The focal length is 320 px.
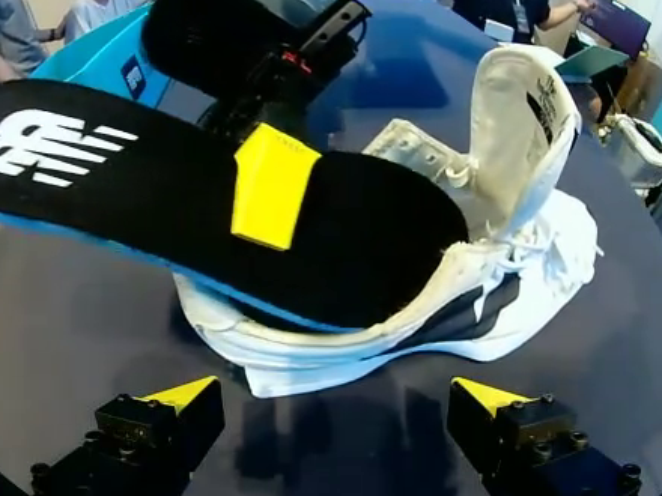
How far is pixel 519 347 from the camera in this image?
0.19m

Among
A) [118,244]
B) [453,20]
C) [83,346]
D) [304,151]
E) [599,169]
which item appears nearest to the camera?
[118,244]

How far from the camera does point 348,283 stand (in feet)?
0.40

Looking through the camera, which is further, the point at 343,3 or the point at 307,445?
the point at 307,445

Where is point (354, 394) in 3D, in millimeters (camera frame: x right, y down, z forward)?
(15, 93, 188)

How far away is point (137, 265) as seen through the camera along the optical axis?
247 mm

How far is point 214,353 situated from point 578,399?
27.6 cm

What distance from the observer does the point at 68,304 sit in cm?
22.8

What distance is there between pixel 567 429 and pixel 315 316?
88 millimetres

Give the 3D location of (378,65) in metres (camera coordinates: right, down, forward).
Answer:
(0.069, -0.273, 0.415)

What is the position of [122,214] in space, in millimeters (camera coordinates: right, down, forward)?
(-60, -10, 77)

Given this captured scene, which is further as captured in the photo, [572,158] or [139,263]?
[572,158]

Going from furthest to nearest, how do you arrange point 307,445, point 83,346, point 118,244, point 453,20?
point 453,20, point 83,346, point 307,445, point 118,244

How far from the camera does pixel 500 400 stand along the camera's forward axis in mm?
80

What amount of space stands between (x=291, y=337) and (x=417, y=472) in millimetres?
129

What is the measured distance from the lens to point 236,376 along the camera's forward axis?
19.6 centimetres

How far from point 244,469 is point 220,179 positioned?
176 mm

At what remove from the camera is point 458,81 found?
39.0 centimetres

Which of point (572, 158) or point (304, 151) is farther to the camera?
point (572, 158)

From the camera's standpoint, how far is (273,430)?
6.94 inches

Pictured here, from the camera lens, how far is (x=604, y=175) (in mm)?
290

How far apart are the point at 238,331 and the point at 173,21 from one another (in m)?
0.16

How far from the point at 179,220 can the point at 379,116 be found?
0.31 meters
